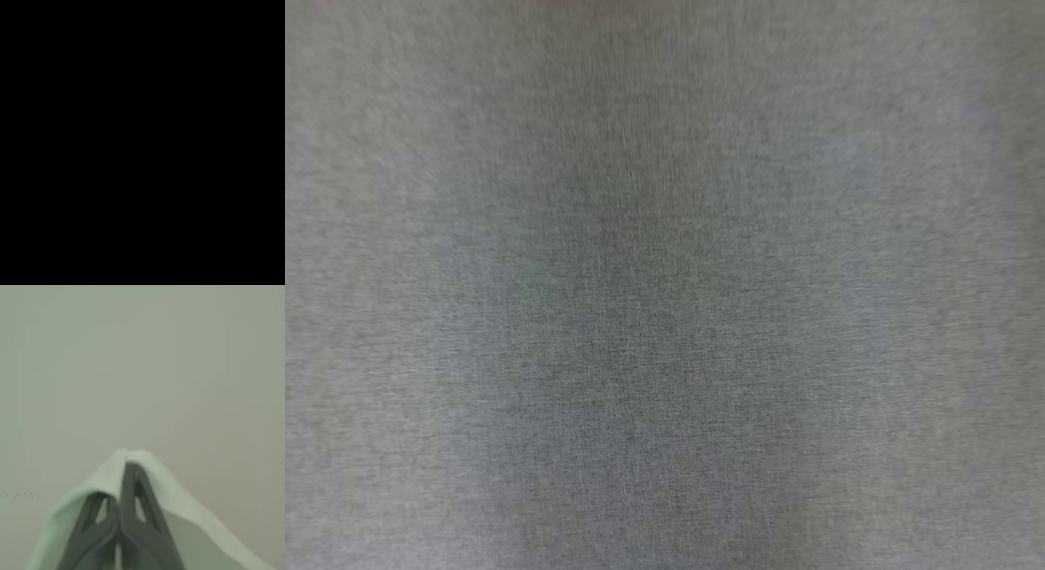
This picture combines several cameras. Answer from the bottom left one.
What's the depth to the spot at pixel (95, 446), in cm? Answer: 27.1 cm
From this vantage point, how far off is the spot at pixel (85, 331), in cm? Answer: 27.4 cm
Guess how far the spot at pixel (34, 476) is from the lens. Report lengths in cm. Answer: 25.6 cm
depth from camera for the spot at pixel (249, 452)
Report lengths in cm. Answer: 32.3 cm
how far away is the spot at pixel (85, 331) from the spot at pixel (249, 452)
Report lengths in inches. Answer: 6.7 in
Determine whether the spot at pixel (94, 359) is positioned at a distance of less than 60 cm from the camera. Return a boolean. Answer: True
